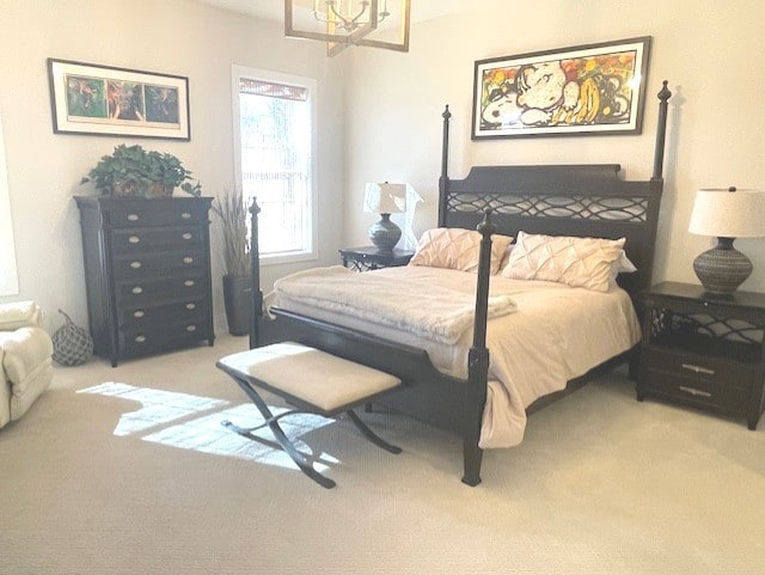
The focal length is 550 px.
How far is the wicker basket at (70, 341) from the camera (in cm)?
389.1
